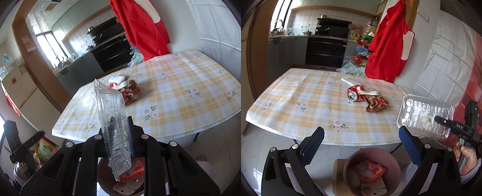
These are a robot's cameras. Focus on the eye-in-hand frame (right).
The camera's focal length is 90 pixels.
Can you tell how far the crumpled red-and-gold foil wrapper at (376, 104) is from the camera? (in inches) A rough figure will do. 16 in.
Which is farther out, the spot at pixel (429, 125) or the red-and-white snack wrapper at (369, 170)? The red-and-white snack wrapper at (369, 170).
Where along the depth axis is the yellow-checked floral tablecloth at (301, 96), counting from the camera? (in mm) 382 mm.
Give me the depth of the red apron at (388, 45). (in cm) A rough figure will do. 64 cm.
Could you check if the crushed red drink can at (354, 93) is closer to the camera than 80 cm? Yes.
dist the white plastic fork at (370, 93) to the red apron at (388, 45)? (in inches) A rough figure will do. 19 in.
